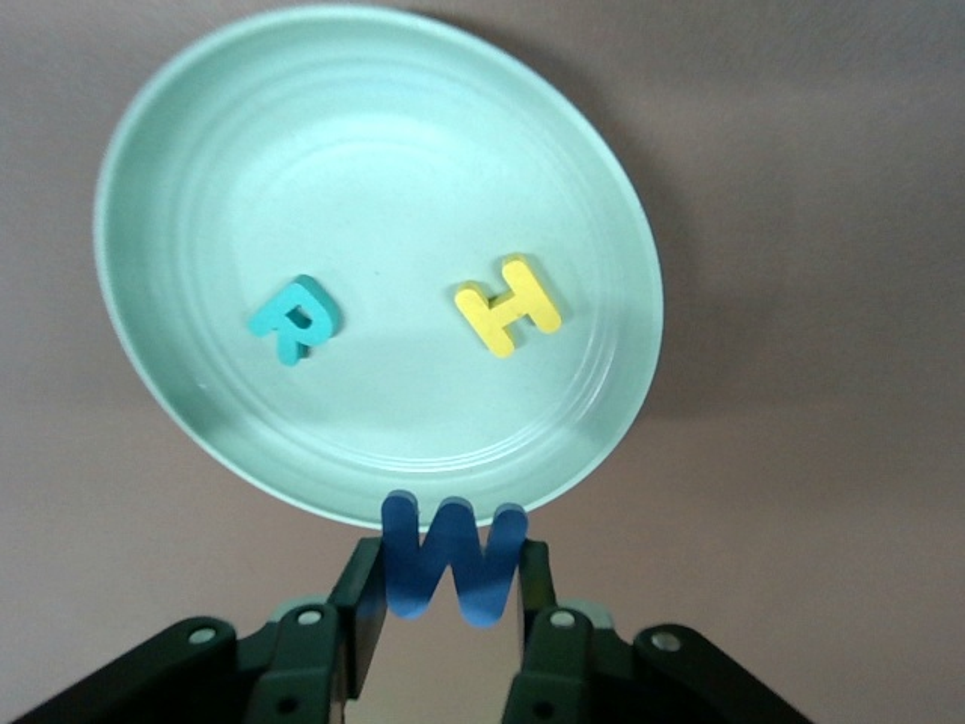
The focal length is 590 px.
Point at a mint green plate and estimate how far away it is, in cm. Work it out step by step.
Location: (370, 151)
Edge pixels: (98, 266), (658, 266)
Apparent span = 658 - 98 = 560 px
Actual span ≈ 19.2 cm
Distance = focal length · actual span / apparent span = 590 · 19.2 / 560 = 20.2 cm
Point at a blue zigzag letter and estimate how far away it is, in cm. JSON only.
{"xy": [413, 569], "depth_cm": 15.2}
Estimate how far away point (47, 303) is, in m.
0.249
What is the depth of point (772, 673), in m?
0.332
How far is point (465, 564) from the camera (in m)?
0.153
